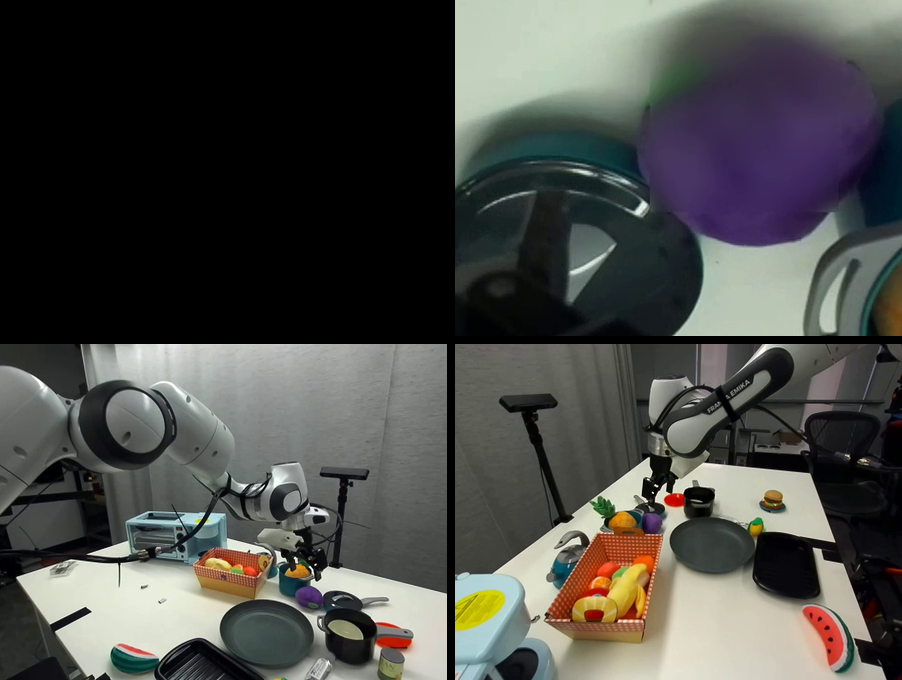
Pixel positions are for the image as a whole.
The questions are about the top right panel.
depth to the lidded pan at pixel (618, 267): 28.2 cm
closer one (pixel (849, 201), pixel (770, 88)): Pixel (770, 88)
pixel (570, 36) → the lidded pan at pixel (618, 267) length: 9.1 cm
